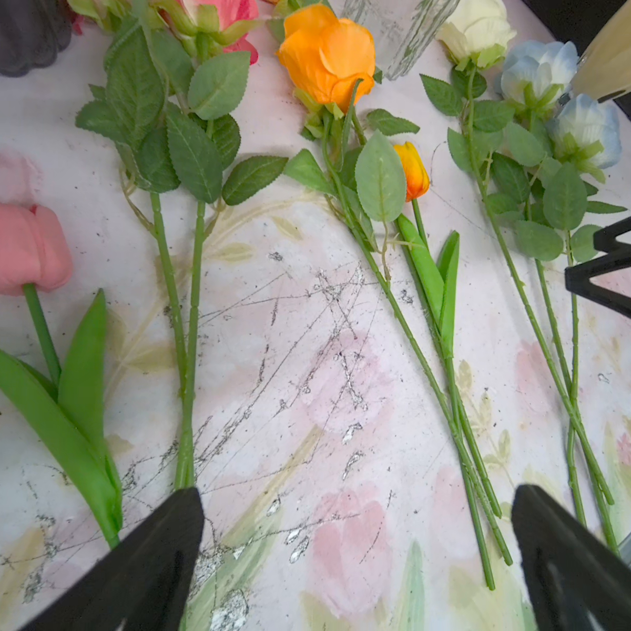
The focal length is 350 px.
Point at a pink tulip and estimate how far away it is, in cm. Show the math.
Pixel: (22, 248)
Endpoints: (21, 295), (24, 206)
Span in the image = √((24 - 21)² + (295 - 206)²) = 89 px
Physical span ≈ 4.2 cm
Depth = focal length · physical span / span in the image = 350 · 4.2 / 89 = 16.5 cm
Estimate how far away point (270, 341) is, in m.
0.242
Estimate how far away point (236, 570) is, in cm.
20.6
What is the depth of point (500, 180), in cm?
36.4
